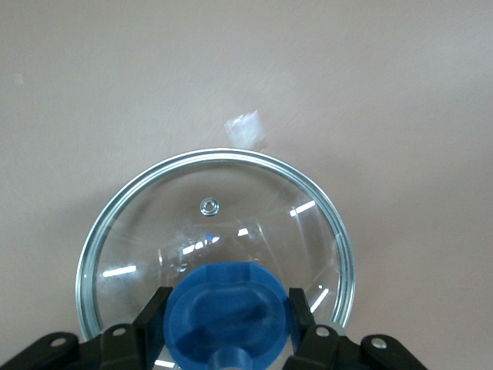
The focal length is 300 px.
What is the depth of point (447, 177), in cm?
24.4
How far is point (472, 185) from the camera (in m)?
0.25
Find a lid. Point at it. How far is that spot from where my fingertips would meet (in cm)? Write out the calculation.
Where the fingertips would meet: pixel (230, 301), depth ≈ 16.4 cm
Lid: pixel (209, 206), depth ≈ 19.7 cm
Ahead = object depth - fingertip depth = 19.7 - 16.4 = 3.3 cm
Right of the fingertips ≈ -1.5 cm
Down from the fingertips ≈ -5.0 cm
Distance = √(ahead² + right² + down²) = √(3.3² + (-1.5)² + (-5.0)²) = 6.2 cm
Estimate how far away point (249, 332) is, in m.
0.13
